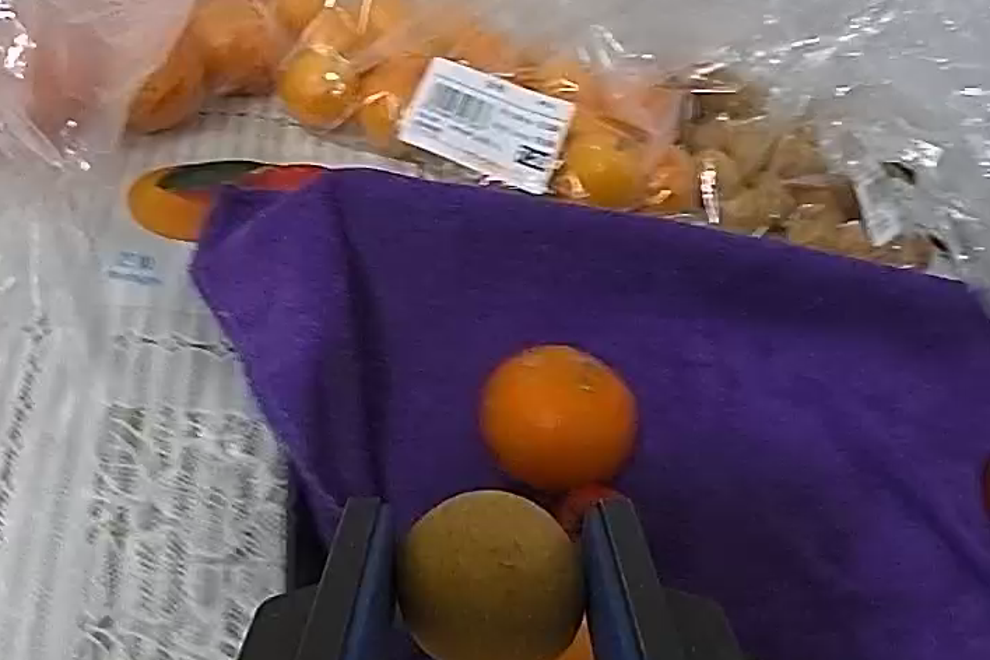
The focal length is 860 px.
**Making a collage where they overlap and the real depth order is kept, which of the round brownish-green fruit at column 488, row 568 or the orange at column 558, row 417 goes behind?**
the orange

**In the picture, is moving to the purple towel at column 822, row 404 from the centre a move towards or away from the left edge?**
away from

